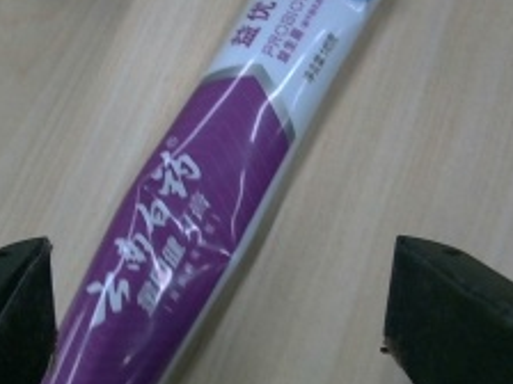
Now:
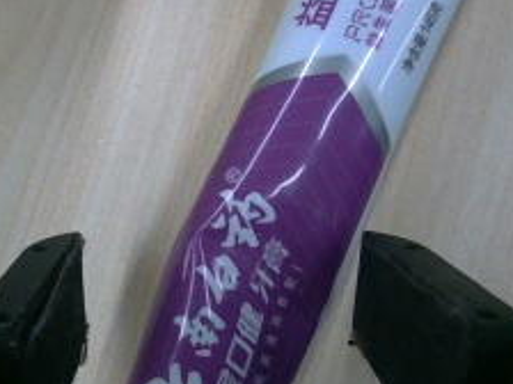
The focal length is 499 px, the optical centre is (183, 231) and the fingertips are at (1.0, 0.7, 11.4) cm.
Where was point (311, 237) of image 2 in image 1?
[229, 196]
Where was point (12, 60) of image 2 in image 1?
[31, 66]
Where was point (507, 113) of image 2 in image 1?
[398, 126]
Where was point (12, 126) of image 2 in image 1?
[22, 114]
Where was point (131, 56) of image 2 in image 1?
[118, 67]
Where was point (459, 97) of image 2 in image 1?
[361, 112]
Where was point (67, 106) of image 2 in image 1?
[65, 101]
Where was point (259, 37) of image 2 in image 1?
[213, 60]
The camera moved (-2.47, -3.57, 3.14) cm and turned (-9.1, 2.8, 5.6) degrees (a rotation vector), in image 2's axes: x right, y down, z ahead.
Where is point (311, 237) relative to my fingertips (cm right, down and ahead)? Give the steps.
In image 1: (229, 196)
Lens distortion: small
Without the rotation = (229, 196) rotated by (9.1, -2.8, -5.6) degrees = (198, 112)
Disparity in y = 112 − 237 = -125 px
Pixels from centre = 112 − 231 = -119 px
Depth = (focal length × move down − pixels from centre × move ahead) / disparity = (499 × (-3.57) − (-119) × 3.14) / (-125) = (-1781.43 − (-373.66)) / (-125) = -1407.77 / (-125) = 11.3 cm
Right of the camera = (x − centre x) × depth / focal length = (311 − 183) × 11.3 / 499 = 2.9 cm
Down from the camera = (y − centre y) × depth / focal length = (237 − 231) × 11.3 / 499 = 0.1 cm
From the fingertips = (right, down, depth) − fingertips = (2.9, 0.1, 11.3) − (1.0, 0.7, 11.4) = (1.9, -0.6, -0.1) cm
Between the fingers? yes
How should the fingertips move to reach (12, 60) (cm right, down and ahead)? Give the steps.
In image 1: (31, 66)
Lens distortion: small
Without the rotation = (31, 66) rotated by (9.1, -2.8, -5.6) degrees = (-28, -13)
Disparity in y = -13 − 60 = -73 px
Pixels from centre = -13 − 231 = -244 px
Depth = (focal length × move down − pixels from centre × move ahead) / disparity = (499 × (-3.57) − (-244) × 3.14) / (-73) = (-1781.43 − (-766.16)) / (-73) = -1015.27 / (-73) = 13.9 cm
Right of the camera = (x − centre x) × depth / focal length = (12 − 183) × 13.9 / 499 = -4.8 cm
Down from the camera = (y − centre y) × depth / focal length = (60 − 231) × 13.9 / 499 = -4.8 cm
From the fingertips = (right, down, depth) − fingertips = (-4.8, -4.8, 13.9) − (1.0, 0.7, 11.4) = (-5.8, -5.5, 2.5) cm
Between the fingers? no
